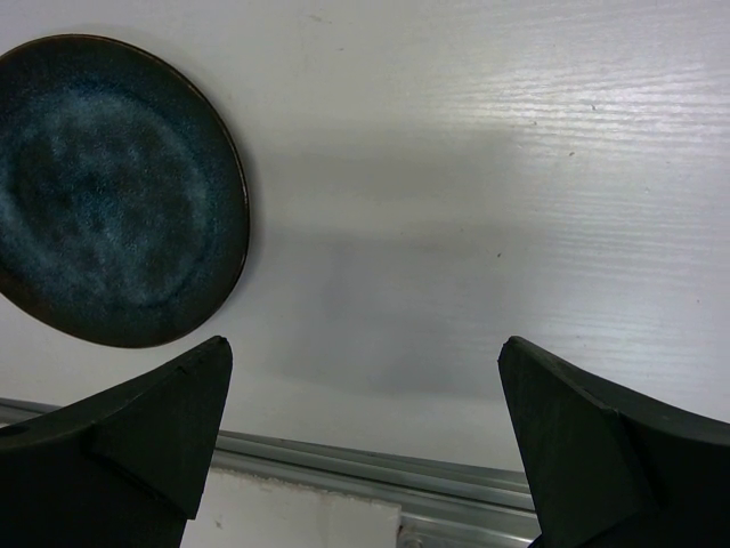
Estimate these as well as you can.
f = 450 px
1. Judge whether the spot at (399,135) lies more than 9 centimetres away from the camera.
Yes
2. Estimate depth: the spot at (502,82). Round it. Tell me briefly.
Maybe 19 centimetres.
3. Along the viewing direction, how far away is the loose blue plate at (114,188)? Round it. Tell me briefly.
Somewhere near 25 centimetres.
